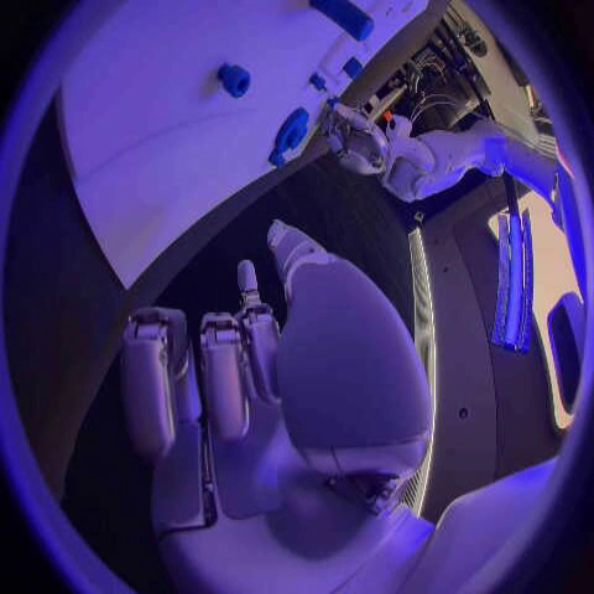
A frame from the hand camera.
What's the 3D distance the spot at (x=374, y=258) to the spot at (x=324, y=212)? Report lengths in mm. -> 576 millimeters
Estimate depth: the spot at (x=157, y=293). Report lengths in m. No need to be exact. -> 0.20 meters
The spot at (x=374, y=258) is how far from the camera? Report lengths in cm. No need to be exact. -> 137 centimeters
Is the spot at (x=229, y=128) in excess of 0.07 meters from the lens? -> Yes
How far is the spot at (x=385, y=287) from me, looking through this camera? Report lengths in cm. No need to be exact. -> 134 centimeters
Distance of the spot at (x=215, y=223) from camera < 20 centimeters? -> No
